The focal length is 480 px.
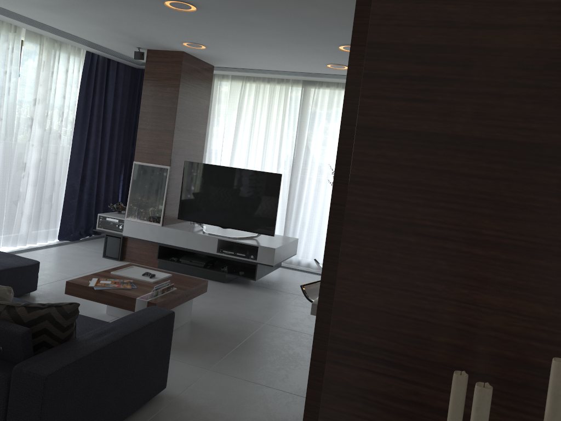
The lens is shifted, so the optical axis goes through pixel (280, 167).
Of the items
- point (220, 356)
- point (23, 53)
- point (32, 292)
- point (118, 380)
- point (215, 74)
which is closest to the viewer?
point (118, 380)

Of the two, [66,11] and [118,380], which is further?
[66,11]

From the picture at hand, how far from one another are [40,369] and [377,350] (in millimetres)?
1786

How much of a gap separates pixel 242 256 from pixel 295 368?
1.96 meters

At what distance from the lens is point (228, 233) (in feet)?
18.8

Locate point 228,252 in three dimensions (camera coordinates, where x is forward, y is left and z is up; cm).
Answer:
(533, 58, -94)

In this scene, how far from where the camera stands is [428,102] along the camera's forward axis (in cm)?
69

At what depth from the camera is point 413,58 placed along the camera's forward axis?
694 millimetres

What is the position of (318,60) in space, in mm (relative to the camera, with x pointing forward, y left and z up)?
(5169, -401, 1145)

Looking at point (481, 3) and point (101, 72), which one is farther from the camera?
point (101, 72)

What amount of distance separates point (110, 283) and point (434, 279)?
136 inches

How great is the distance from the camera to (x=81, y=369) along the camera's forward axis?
213 centimetres

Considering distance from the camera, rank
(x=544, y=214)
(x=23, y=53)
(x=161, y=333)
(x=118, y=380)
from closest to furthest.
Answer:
(x=544, y=214)
(x=118, y=380)
(x=161, y=333)
(x=23, y=53)

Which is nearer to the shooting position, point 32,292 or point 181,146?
point 32,292

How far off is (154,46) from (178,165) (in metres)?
1.40

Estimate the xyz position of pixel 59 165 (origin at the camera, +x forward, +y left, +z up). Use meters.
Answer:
(6.30, 2.87, 0.03)

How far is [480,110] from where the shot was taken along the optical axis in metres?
0.66

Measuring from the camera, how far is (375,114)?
710 millimetres

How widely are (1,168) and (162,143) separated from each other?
1806mm

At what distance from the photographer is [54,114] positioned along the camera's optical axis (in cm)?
613

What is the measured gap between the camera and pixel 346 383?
72cm

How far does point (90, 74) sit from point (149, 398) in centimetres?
498

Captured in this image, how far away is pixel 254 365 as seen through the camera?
134 inches
